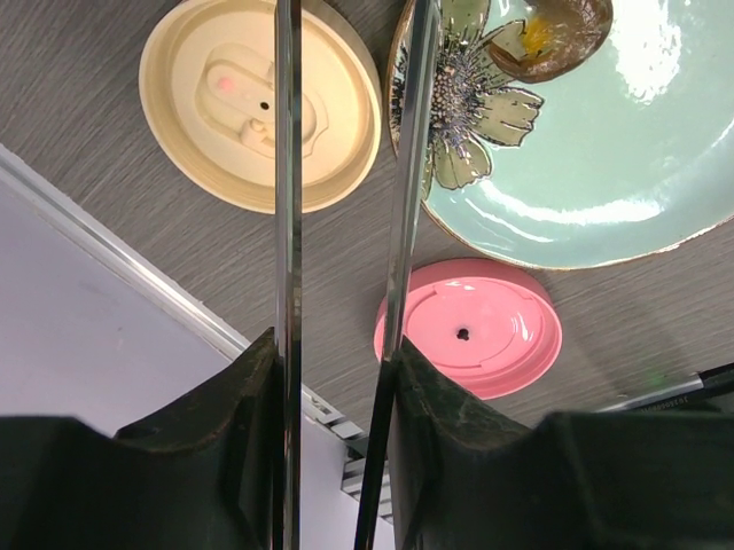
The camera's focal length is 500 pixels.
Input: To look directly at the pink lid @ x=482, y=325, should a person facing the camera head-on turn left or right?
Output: left
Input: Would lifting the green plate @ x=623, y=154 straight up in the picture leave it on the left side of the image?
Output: no
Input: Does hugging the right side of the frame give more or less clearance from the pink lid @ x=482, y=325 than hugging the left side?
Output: less
